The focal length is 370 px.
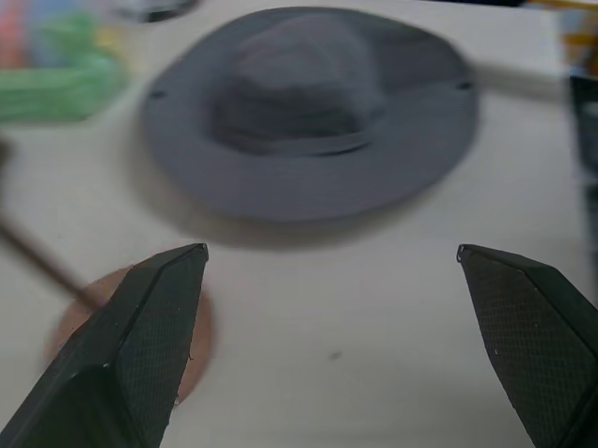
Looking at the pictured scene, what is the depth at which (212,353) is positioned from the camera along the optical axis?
27.8 cm

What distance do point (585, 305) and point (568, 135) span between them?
44.2 cm

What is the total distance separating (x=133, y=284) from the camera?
2.82 inches

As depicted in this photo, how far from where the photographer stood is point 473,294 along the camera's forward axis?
0.094m

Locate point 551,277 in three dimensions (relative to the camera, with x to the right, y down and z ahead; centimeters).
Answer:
(5.0, 1.1, 7.3)

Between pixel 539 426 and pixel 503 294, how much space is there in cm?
2.6

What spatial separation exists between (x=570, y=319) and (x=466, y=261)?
3.5 cm

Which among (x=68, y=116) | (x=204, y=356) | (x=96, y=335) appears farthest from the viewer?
(x=68, y=116)

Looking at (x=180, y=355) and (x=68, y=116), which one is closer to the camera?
(x=180, y=355)

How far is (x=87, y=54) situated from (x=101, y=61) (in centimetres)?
1.5

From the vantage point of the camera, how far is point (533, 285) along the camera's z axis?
71 mm

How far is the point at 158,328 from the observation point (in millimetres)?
70

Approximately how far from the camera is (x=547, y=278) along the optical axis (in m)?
0.073

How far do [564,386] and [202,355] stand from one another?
25.5 cm

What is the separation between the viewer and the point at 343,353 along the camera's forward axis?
0.251 metres

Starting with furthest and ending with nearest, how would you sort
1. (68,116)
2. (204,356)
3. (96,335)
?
(68,116), (204,356), (96,335)

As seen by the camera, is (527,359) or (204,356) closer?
(527,359)

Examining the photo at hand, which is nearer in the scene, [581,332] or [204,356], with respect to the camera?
[581,332]

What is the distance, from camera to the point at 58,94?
0.418 metres

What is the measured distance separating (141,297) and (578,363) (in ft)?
0.249

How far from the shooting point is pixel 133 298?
0.068m

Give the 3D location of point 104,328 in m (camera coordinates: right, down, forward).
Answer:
(-0.033, 0.018, 0.062)

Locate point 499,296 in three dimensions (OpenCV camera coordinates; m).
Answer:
(0.045, 0.016, 0.083)
